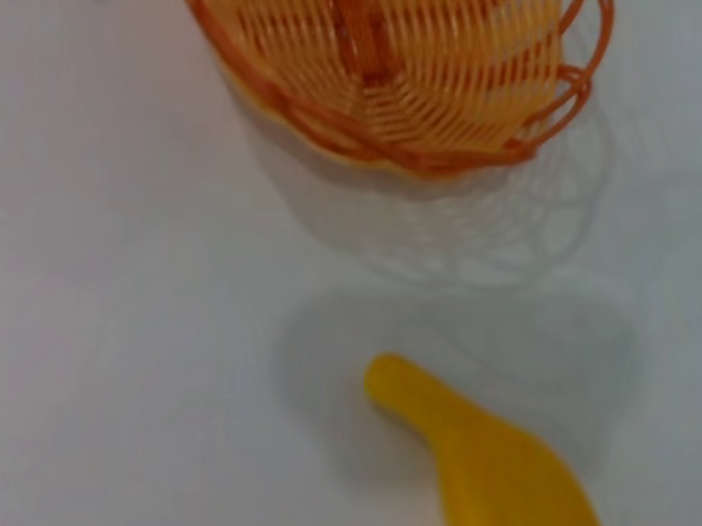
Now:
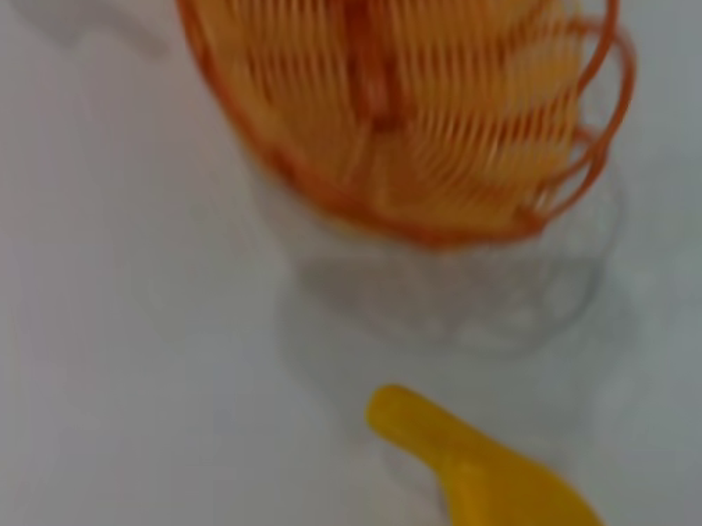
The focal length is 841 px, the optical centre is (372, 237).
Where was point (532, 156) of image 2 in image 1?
[518, 96]
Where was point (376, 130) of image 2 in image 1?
[366, 84]
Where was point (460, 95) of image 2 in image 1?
[445, 48]
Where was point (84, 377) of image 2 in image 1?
[96, 321]
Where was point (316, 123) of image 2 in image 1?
[309, 78]
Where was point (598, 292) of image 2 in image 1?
[590, 229]
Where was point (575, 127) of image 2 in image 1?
[559, 66]
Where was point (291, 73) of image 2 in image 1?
[282, 32]
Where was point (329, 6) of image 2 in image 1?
out of view
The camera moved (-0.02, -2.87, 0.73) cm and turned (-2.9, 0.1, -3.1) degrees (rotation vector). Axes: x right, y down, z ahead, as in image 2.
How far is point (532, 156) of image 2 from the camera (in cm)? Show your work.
In image 1: (518, 96)
Lens distortion: small
With the camera's turn undone = (518, 96) rotated by (2.9, -0.1, 3.1) degrees = (527, 60)
Shift in y = 60 - 156 = -96 px
Pixels from centre = 60 - 237 = -177 px
Depth = (focal length × move down - pixels from centre × move ahead) / shift = (841 × (-2.87) - (-177) × 0.73) / (-96) = (-2413.67 - (-129.21)) / (-96) = -2284.46 / (-96) = 23.8 cm
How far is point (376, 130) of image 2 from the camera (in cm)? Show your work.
In image 1: (366, 84)
Lens distortion: small
With the camera's turn undone = (366, 84) rotated by (2.9, -0.1, 3.1) degrees = (374, 39)
Shift in y = 39 - 130 = -91 px
Pixels from centre = 39 - 237 = -198 px
Depth = (focal length × move down - pixels from centre × move ahead) / shift = (841 × (-2.87) - (-198) × 0.73) / (-91) = (-2413.67 - (-144.54)) / (-91) = -2269.13 / (-91) = 24.9 cm
